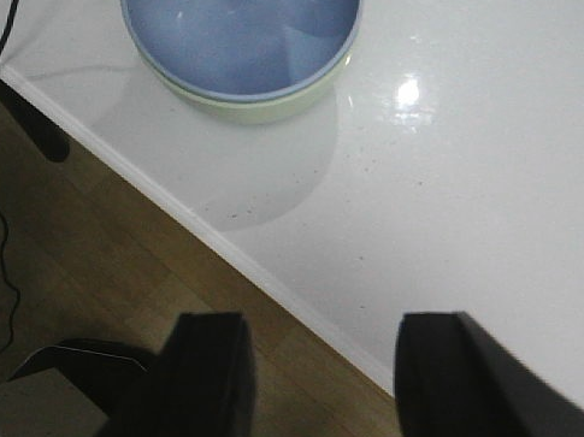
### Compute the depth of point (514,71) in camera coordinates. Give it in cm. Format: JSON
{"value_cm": 39.2}

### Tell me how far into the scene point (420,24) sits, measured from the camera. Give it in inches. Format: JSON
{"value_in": 16.1}

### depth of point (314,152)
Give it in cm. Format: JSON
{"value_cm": 37.6}

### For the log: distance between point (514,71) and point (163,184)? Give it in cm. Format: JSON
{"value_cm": 24.3}

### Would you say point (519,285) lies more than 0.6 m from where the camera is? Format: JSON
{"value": false}

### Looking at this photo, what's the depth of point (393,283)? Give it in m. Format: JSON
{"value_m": 0.344}

